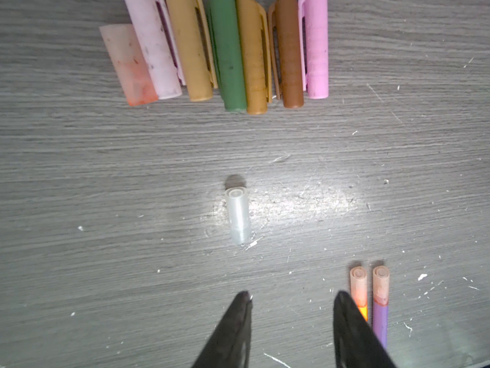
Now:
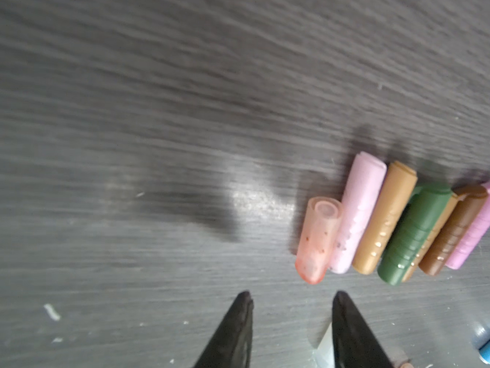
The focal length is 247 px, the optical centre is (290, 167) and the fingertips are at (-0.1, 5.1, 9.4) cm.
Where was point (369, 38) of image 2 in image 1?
out of view
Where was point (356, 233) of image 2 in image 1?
[154, 48]
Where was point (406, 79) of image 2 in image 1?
out of view
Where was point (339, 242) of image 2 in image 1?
[138, 58]
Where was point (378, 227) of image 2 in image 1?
[178, 41]
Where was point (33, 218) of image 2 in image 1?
out of view
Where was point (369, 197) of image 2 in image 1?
[142, 3]
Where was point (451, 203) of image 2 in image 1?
[256, 10]
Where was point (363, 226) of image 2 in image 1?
[161, 39]
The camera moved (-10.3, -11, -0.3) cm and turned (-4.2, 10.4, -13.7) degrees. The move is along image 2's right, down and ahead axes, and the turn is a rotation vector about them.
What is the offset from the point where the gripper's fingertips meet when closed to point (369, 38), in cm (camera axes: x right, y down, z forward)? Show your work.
Match in image 1: out of view, so can't triangulate
Depth by eye ≈ 8.2 cm
Right of the camera ≈ 2.6 cm
Down from the camera ≈ -3.9 cm
From the fingertips = (right, down, depth) - fingertips = (2.6, -3.9, 8.2) - (-0.1, 5.1, 9.4) = (2.7, -9.0, -1.2) cm
If I closed now, would that point be between the fingertips? no
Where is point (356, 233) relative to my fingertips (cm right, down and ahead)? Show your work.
Match in image 1: (154, 48)
Lens distortion: small
Corrected for the turn = (154, 48) rotated by (4.2, -10.4, 13.7) degrees = (122, -32)
Disparity in y = -32 - 233 = -265 px
Pixels from centre = -32 - 167 = -199 px
Depth = (focal length * move down - pixels from centre * move ahead) / disparity = (247 * (-11) - (-199) * (-0.3)) / (-265) = (-2717 - 59.7) / (-265) = -2776.7 / (-265) = 10.5 cm
Right of the camera = (x - centre x) * depth / focal length = (356 - 290) * 10.5 / 247 = 2.8 cm
Down from the camera = (y - centre y) * depth / focal length = (233 - 167) * 10.5 / 247 = 2.8 cm
From the fingertips = (right, down, depth) - fingertips = (2.8, 2.8, 10.5) - (-0.1, 5.1, 9.4) = (2.9, -2.3, 1.1) cm
If I closed now, would that point be between the fingertips? no
